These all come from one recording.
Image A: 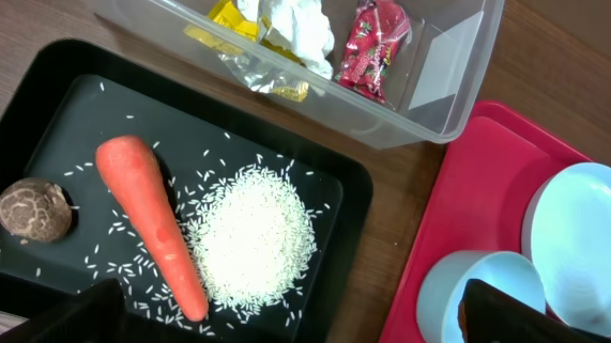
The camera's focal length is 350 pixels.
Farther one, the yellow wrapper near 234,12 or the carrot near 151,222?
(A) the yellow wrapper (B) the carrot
(A)

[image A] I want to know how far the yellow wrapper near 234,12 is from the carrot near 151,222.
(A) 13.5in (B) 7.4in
(B)

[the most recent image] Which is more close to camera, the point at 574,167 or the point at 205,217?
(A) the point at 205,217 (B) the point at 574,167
(A)

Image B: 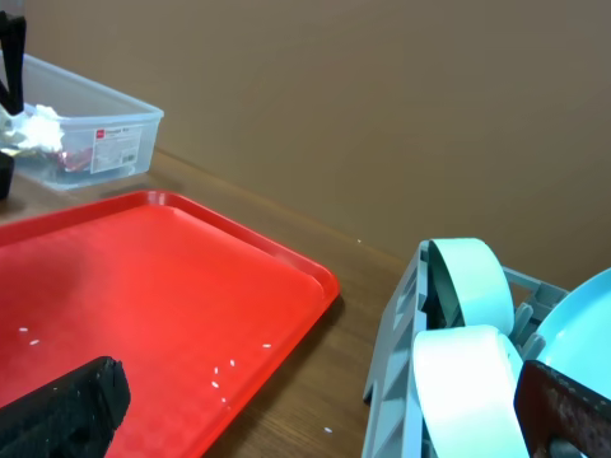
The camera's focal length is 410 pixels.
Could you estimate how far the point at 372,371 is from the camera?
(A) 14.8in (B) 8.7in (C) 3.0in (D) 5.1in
(A)

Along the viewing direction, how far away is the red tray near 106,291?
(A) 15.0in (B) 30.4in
(A)

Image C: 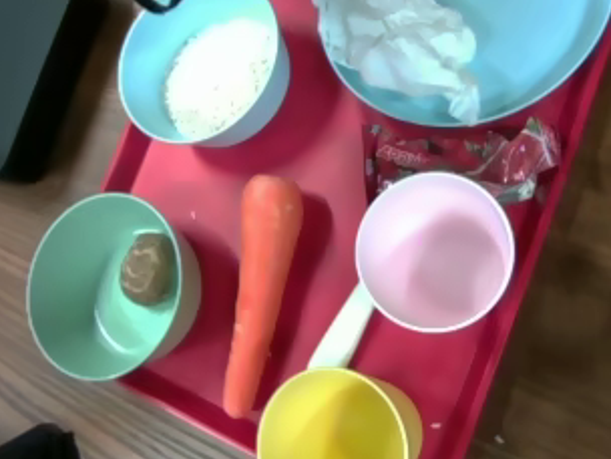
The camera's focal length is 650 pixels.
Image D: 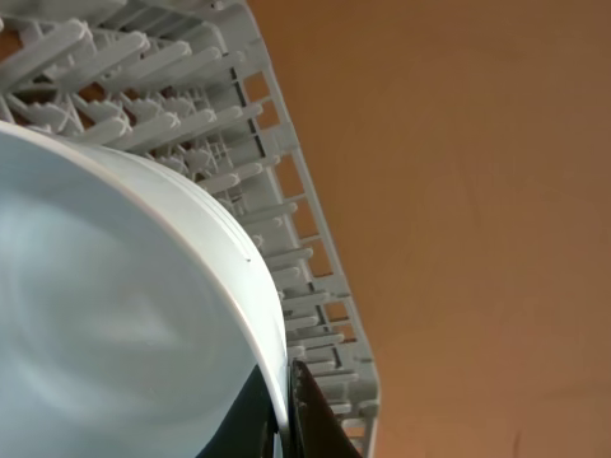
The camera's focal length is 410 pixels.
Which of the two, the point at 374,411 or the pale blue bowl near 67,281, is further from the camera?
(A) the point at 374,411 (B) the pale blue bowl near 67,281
(A)

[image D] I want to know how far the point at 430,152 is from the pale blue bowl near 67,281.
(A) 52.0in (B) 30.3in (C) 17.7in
(C)

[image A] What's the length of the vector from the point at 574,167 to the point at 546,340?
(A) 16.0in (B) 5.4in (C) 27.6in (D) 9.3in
(A)

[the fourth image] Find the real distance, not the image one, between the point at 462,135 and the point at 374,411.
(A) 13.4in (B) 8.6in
(A)

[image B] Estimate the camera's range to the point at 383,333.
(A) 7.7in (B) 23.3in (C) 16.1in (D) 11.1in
(C)

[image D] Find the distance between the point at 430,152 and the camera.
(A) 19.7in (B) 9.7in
(A)

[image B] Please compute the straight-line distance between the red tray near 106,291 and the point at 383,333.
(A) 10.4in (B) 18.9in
(A)

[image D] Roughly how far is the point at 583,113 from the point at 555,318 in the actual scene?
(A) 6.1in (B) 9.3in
(B)

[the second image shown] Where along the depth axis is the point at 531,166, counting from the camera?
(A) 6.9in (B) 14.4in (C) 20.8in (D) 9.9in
(C)

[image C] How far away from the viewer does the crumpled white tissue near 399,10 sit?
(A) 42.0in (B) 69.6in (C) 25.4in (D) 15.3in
(D)

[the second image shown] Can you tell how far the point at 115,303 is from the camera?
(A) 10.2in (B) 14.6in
(B)

